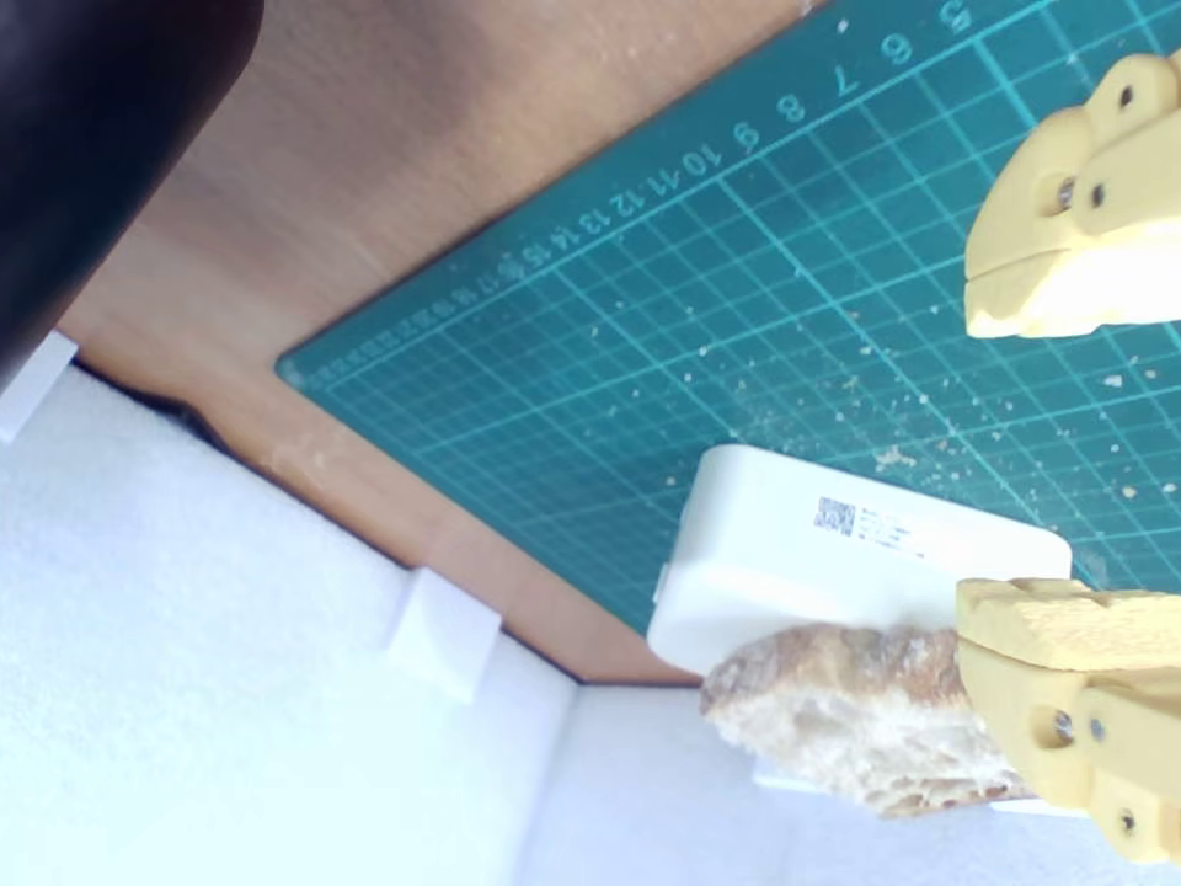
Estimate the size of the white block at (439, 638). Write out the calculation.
Physical size: about 7.2 cm
Endpoints: (418, 677), (466, 592)
Size in pixels = sqrt((466 - 418)^2 + (677 - 592)^2) = 98 px
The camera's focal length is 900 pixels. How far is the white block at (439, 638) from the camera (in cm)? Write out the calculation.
Distance = focal length * physical size / size in pixels = 900 * 7.2 / 98 = 66.1 cm
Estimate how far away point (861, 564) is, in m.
0.36
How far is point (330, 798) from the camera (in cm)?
61.2
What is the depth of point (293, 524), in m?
0.63
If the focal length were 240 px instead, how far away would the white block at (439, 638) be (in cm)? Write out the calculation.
Distance = focal length * physical size / size in pixels = 240 * 7.2 / 98 = 17.6 cm
